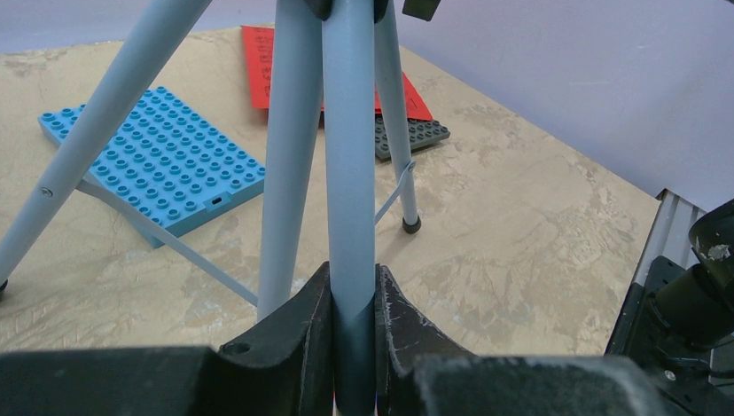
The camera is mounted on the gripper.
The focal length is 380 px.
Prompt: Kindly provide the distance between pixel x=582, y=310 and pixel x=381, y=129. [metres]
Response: 0.307

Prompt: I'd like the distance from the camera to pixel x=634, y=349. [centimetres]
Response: 34.9

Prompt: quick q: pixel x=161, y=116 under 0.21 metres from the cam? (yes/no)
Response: No

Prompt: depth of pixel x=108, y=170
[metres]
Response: 0.341

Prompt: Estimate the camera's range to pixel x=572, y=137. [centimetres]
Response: 65.4

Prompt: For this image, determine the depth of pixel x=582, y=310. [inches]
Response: 15.1

